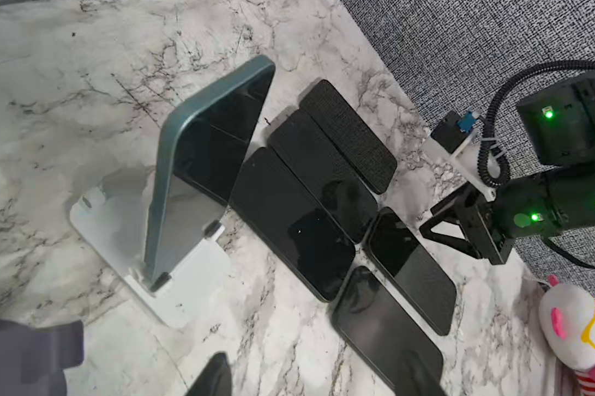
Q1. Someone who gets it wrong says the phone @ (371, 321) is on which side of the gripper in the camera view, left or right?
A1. left

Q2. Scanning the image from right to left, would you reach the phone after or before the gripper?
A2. before

